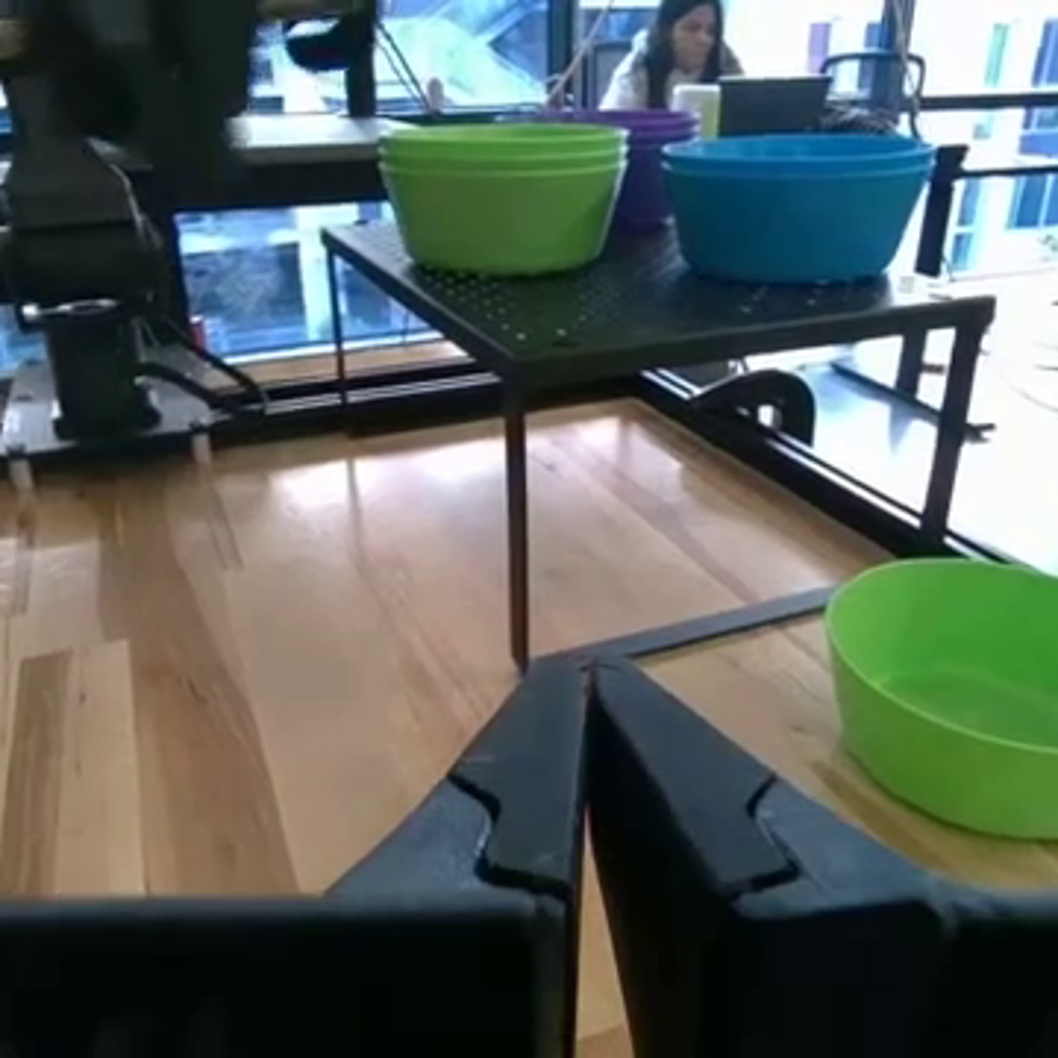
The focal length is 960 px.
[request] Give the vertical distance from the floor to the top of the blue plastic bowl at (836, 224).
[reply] It reaches 7.0 inches.
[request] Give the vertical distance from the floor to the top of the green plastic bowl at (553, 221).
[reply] Its top is 7.0 inches up.
